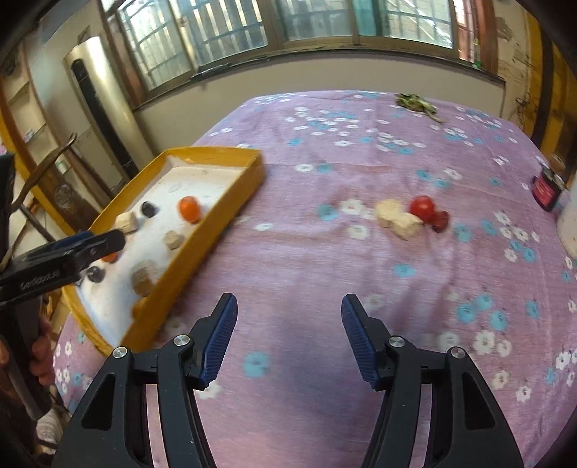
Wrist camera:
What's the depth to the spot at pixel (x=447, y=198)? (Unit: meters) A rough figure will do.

0.22

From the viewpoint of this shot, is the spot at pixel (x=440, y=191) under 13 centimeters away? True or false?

false

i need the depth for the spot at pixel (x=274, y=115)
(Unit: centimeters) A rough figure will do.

46

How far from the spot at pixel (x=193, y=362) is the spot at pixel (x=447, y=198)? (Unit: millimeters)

293

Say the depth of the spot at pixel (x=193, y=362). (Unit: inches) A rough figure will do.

3

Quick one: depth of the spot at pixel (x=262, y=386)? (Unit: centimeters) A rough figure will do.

14

